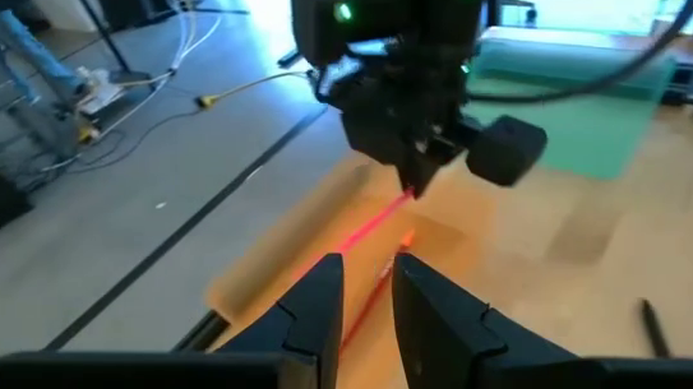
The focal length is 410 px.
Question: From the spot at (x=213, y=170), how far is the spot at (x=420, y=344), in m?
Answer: ~2.360 meters.

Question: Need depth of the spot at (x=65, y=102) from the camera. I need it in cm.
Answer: ~294.1 centimeters.

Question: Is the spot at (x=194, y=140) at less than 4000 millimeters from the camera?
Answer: Yes.

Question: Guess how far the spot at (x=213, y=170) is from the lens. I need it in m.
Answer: ~2.306 meters.

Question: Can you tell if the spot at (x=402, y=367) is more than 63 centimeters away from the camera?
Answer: No.

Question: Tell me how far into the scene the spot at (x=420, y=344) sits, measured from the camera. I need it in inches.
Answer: ~3.1 inches.

